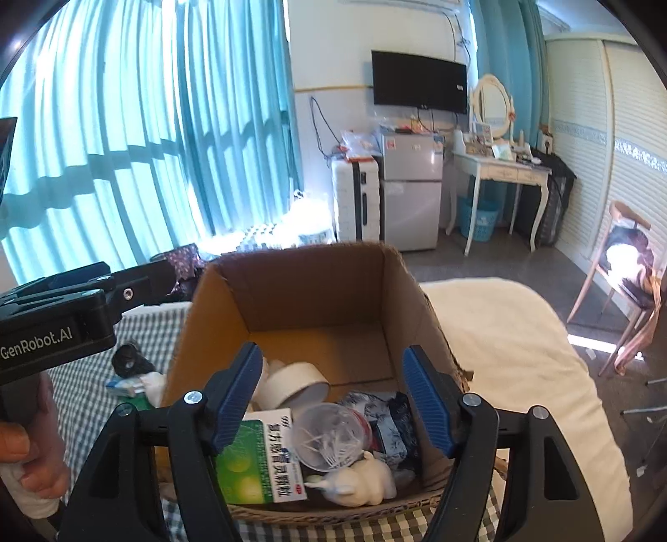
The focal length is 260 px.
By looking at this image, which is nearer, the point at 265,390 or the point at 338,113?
the point at 265,390

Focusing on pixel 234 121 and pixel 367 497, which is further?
pixel 234 121

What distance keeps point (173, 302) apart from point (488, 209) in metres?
2.311

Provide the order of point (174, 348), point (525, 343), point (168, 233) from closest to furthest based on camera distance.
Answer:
point (525, 343)
point (174, 348)
point (168, 233)

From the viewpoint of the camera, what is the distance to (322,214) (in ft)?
5.247

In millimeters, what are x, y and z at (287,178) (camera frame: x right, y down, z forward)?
(-354, -781, 1855)

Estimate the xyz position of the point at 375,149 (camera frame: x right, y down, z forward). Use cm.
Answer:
(25.4, -79.1, 141.0)

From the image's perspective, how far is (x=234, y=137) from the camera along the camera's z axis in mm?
1642

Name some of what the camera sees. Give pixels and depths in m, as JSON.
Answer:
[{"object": "white tape roll", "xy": [292, 384], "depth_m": 0.239}, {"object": "white figurine", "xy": [359, 484], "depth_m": 0.156}, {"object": "open cardboard box", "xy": [309, 288], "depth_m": 0.338}]

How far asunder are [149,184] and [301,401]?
1.754m

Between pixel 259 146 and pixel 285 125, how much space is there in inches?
9.80

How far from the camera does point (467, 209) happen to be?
1.737 metres

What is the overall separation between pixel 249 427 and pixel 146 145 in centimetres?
181.1

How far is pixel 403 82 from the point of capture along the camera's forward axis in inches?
52.47

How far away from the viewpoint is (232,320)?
12.90 inches

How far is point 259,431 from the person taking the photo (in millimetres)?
193

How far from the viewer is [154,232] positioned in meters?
1.430

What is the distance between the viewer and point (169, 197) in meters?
1.527
